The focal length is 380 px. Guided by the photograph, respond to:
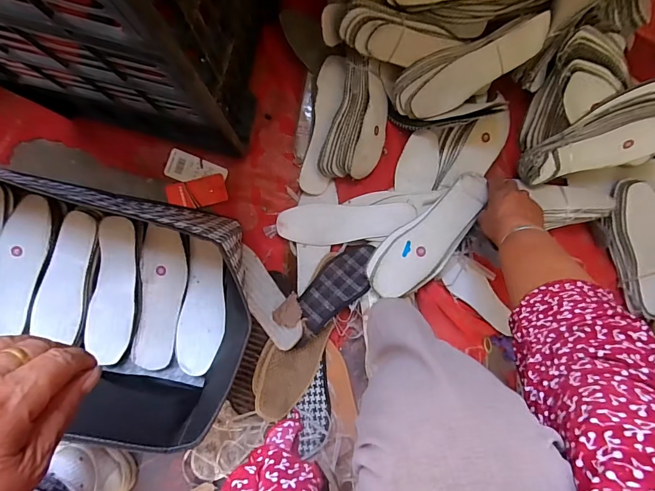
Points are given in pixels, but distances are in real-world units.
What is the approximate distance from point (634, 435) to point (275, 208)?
1.698ft

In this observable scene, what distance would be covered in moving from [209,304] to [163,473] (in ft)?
0.95

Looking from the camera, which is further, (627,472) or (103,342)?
(103,342)

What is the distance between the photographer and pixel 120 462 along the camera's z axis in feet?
1.90

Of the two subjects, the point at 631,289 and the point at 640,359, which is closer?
the point at 640,359

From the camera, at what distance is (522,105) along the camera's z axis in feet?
2.09

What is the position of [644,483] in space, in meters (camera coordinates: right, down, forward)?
(0.142, 0.107, 0.164)

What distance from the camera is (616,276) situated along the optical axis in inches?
26.03

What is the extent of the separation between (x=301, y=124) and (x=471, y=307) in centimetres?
41.3

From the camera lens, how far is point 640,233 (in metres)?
0.63

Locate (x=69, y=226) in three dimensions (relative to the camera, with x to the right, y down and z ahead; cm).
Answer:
(-37.7, -2.7, 56.4)

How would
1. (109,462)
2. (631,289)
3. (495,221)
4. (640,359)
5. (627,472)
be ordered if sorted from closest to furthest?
1. (627,472)
2. (640,359)
3. (495,221)
4. (109,462)
5. (631,289)

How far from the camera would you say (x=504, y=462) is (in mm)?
184

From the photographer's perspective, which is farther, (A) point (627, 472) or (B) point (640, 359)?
(B) point (640, 359)

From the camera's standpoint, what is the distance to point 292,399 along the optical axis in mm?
607

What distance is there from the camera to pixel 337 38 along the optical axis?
544 mm

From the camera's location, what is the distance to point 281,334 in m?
0.58

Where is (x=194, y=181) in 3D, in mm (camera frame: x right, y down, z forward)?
(-212, -102, 610)

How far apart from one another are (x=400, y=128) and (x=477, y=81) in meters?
0.14

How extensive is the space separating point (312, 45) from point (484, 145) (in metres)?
0.32

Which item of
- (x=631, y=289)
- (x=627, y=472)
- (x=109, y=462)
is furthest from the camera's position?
(x=631, y=289)

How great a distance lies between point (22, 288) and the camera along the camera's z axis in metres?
0.56

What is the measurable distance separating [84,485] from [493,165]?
30.80 inches
